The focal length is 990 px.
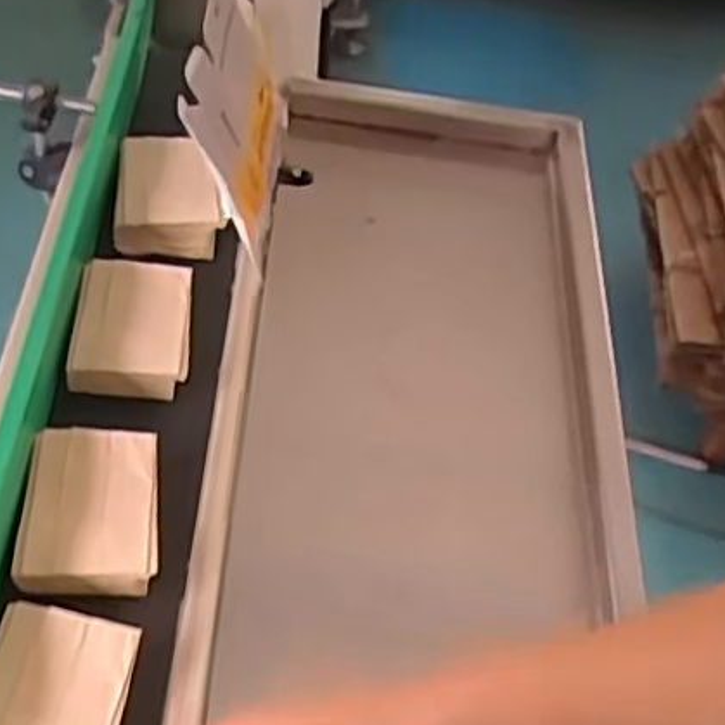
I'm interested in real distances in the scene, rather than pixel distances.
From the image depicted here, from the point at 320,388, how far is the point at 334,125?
0.30 metres

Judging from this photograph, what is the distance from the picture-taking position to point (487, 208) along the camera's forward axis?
0.99m

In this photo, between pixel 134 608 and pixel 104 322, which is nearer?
pixel 134 608

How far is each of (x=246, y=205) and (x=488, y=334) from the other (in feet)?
1.31

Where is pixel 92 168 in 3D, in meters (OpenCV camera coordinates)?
(-0.206, -0.141, 0.775)

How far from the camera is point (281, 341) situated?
3.510ft

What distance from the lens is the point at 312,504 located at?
116.4 centimetres

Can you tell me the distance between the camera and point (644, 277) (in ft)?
5.84

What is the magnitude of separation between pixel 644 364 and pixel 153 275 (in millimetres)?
1255

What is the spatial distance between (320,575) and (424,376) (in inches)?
11.28

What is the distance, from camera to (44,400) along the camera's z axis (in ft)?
2.03

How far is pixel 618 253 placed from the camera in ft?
5.93

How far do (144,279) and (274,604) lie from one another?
60.8cm

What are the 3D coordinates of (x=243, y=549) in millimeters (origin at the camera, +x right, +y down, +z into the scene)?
(-145, 227, 1167)

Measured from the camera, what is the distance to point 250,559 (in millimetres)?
1166

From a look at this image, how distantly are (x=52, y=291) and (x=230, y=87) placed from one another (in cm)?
20.4

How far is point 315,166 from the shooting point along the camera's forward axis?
95.0 cm

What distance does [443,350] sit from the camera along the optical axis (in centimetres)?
109.6

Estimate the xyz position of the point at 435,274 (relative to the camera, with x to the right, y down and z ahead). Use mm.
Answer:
(70, -82, 1037)
